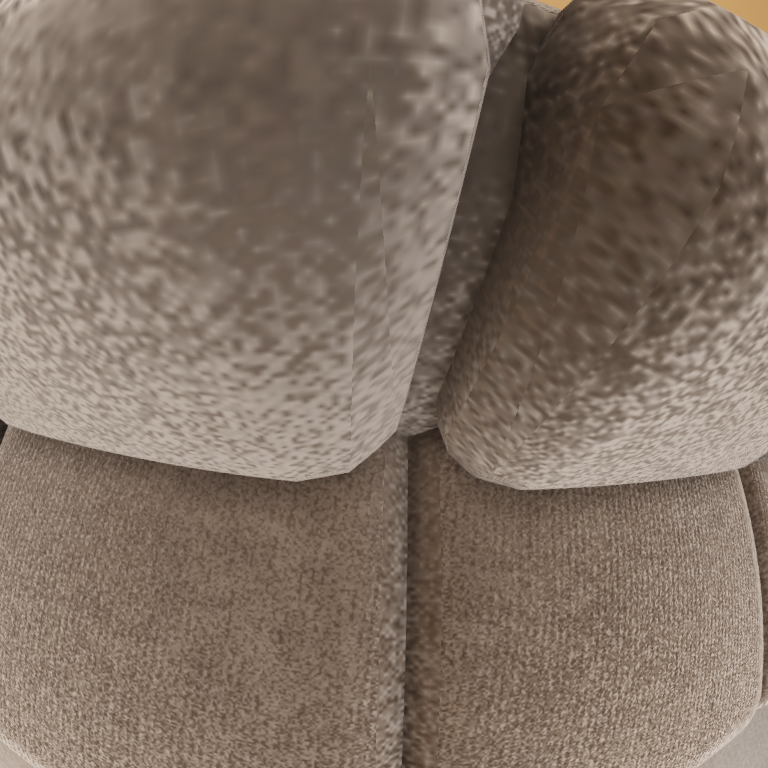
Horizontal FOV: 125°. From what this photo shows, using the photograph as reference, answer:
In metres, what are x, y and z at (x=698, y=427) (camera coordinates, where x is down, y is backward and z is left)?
(0.035, -0.201, -0.252)

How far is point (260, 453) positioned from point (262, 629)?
17.2cm

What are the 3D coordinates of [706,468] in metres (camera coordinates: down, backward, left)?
(0.106, -0.300, -0.405)

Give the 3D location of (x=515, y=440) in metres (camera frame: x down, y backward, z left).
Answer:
(0.043, -0.253, -0.100)

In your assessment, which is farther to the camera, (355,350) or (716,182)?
(355,350)

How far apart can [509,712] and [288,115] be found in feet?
1.42

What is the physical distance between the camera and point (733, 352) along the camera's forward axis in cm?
12.5

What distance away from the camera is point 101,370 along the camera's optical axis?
15.7cm

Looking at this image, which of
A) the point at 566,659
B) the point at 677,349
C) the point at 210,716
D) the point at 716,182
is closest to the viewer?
the point at 716,182

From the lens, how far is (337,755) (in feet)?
0.61

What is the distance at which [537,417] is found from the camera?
8.74 inches

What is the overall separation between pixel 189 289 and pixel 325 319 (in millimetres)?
57

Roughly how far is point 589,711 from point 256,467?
0.42m

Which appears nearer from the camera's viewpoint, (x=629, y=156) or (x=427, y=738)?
(x=629, y=156)

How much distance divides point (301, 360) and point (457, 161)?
0.11 meters

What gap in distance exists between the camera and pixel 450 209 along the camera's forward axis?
13.9 centimetres

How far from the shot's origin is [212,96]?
0.198ft

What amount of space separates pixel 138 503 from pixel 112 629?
0.14 metres

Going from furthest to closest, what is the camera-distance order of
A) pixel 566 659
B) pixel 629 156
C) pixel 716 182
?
pixel 566 659, pixel 629 156, pixel 716 182

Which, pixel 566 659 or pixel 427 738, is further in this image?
pixel 566 659

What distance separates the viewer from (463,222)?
7.19 inches

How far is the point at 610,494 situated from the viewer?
34.9 cm

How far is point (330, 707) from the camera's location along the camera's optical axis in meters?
0.21
